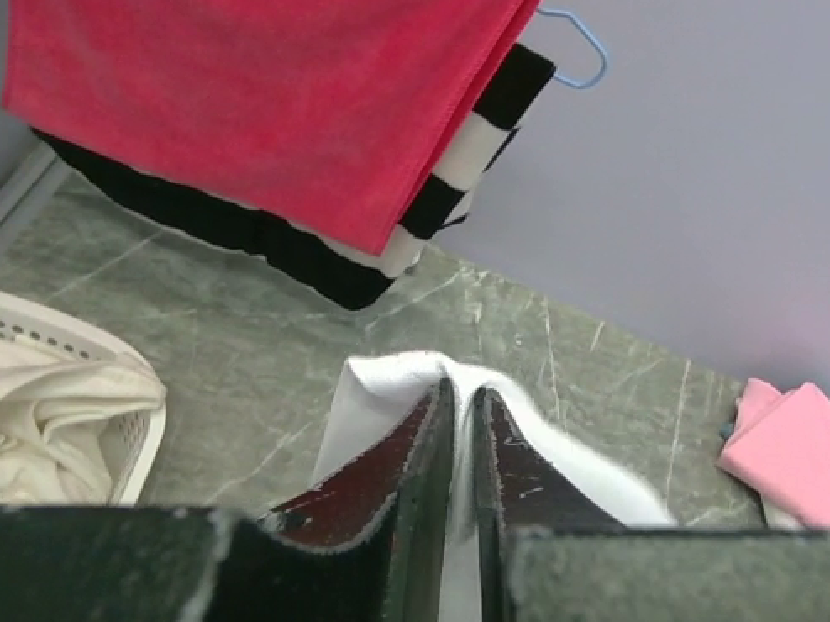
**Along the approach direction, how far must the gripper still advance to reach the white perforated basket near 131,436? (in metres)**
The white perforated basket near 131,436: 0.146 m.

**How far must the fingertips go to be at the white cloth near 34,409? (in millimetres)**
About 390 mm.

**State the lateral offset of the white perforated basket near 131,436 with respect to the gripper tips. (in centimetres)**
Roughly 24.8 cm left.

